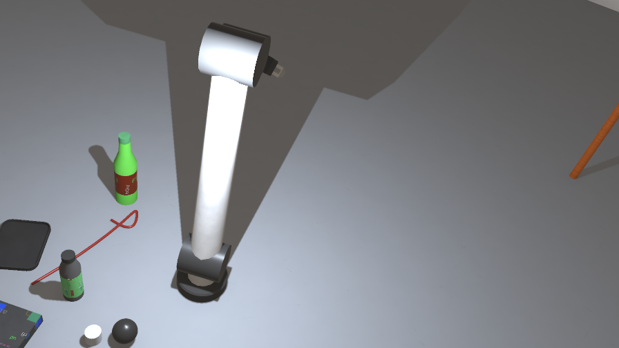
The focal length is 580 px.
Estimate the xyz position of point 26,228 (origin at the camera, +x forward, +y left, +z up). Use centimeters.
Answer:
(150.6, 73.4, -14.1)

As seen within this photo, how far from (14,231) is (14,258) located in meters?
0.09

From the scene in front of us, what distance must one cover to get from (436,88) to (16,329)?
1.75 m

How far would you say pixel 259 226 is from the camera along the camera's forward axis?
166.4 centimetres

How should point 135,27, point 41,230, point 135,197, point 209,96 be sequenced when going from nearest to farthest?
point 209,96
point 41,230
point 135,197
point 135,27

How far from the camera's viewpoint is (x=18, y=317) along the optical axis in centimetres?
130.1

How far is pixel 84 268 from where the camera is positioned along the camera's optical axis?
4.770ft

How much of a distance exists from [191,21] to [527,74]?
1.50 meters

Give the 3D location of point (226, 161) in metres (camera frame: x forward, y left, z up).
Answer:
(1.206, 0.172, 0.025)

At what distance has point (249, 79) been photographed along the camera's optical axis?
3.495 feet

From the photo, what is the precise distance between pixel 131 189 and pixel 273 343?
577mm

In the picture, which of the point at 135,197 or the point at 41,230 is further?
the point at 135,197

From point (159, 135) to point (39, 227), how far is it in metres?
0.49

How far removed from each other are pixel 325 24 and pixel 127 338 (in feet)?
5.70

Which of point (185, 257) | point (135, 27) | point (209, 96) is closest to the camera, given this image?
point (209, 96)

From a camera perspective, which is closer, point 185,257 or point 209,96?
point 209,96

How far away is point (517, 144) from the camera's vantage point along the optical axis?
7.245ft

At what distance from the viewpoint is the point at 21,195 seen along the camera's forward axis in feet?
5.20

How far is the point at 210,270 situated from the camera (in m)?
1.38

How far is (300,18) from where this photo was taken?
8.538ft

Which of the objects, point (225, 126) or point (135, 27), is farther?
point (135, 27)

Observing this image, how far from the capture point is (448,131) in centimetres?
218.5

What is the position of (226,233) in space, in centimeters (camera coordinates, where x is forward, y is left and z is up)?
(162.3, 23.3, -16.7)
